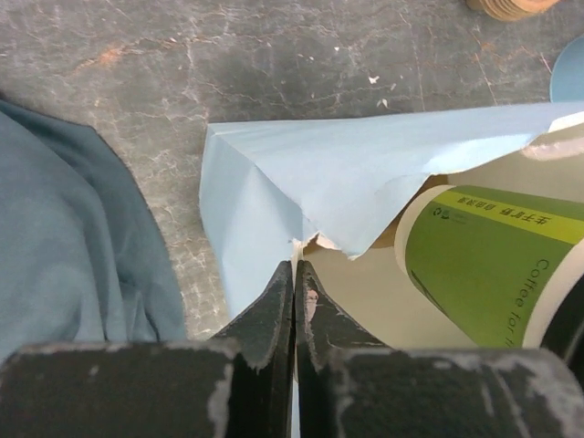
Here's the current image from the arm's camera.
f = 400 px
Work out how far pixel (x=357, y=367) is from the camera's viewpoint. Tell me briefly. Answer: Approximately 32mm.
Report the depth value at pixel (x=539, y=28). Tell me briefly. Answer: I'd estimate 422mm.
Depth reading at the green cup at (x=491, y=265)? Tell me briefly. Answer: I'd estimate 149mm.
If you measured from the camera, would pixel (x=436, y=98) or pixel (x=156, y=203) be closer? Tell me briefly. Answer: Pixel (x=156, y=203), I think.
Tell me which of pixel (x=35, y=158) and pixel (x=151, y=269) is more distant from the lens. Tell me briefly. Answer: Pixel (x=151, y=269), it's more distant.
Say the depth of pixel (x=547, y=282). Tell me briefly. Answer: About 126mm from the camera.
Quick check: how far is the green cup at (x=491, y=265) from pixel (x=151, y=269)? Tell me briefly. Answer: Roughly 274mm.
